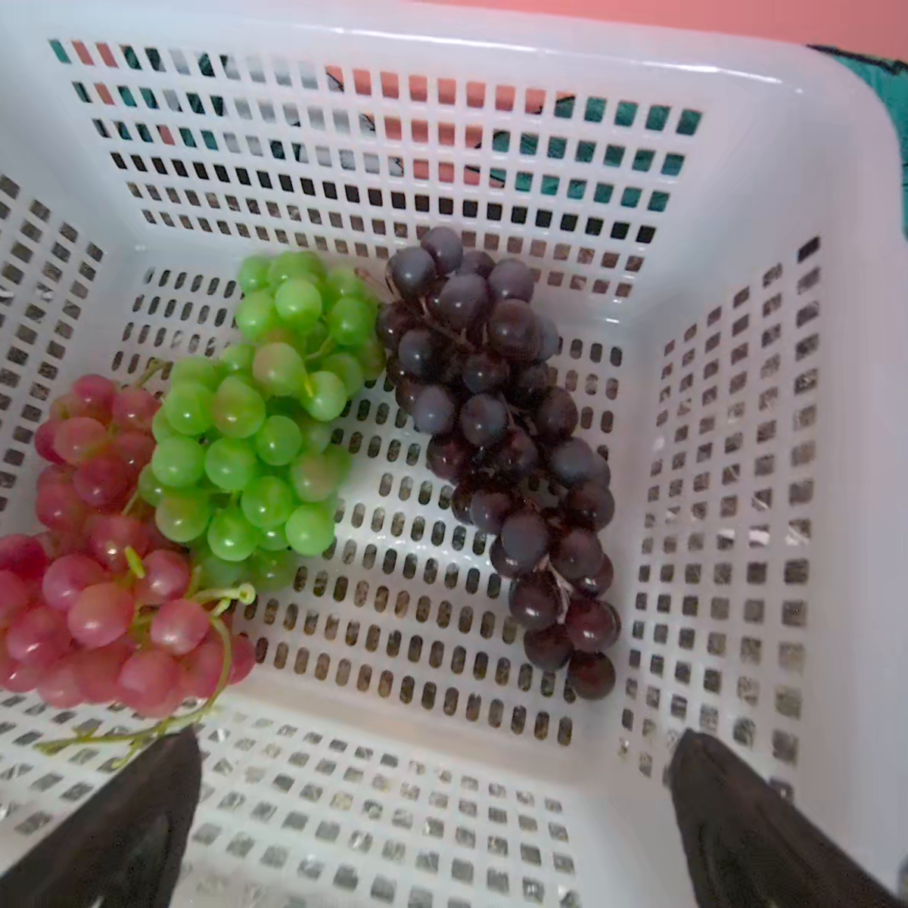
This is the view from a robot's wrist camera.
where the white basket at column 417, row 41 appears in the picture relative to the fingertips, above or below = Above.
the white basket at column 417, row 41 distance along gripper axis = 0.146m.
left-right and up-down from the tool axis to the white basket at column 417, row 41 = Left: 0.006m and up: 0.130m.
